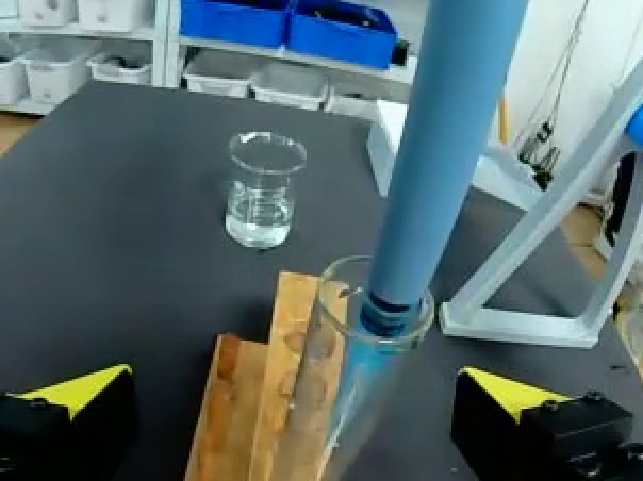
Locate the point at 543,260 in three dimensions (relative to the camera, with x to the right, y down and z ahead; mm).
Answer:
(251, 25, 464)

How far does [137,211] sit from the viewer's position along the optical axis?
39.4 centimetres

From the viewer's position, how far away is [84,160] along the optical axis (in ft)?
1.44

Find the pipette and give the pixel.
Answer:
(469, 37)

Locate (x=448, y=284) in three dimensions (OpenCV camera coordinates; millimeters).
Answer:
(117, 41, 403)

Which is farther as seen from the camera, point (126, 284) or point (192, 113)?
point (192, 113)

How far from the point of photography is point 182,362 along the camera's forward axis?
11.26 inches

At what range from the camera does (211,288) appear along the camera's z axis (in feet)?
1.13

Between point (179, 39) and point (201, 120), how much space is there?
4.251 feet

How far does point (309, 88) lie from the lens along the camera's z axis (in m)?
1.93

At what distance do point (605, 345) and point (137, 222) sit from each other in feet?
1.52

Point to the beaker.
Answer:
(265, 190)

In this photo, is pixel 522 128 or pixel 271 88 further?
pixel 522 128

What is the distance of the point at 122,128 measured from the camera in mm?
506

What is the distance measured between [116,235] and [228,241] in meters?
0.10

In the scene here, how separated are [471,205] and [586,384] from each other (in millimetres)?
259

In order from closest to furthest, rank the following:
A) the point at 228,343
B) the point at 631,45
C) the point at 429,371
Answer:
1. the point at 228,343
2. the point at 429,371
3. the point at 631,45

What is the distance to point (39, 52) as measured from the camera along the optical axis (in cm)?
176.5

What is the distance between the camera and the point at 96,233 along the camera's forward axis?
14.19 inches
